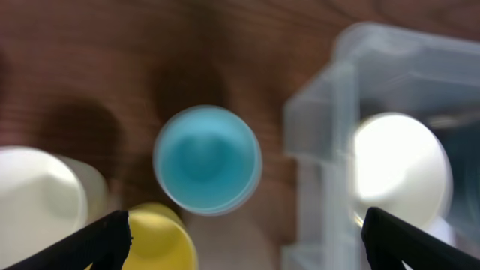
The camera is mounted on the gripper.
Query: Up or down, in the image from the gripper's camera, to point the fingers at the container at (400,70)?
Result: Up.
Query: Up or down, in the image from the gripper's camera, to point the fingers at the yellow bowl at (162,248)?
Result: Down.
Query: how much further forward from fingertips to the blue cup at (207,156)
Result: 15.3 cm.
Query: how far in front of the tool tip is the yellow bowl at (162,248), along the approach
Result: 9.7 cm.
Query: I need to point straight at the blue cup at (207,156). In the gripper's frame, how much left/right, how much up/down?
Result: Left: 3.6 cm, down: 6.2 cm.
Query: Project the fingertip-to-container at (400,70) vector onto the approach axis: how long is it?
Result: 13.7 cm.
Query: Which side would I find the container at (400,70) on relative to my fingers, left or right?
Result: Right.
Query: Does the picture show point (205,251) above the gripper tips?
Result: No.
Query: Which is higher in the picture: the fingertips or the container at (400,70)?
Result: The container at (400,70).
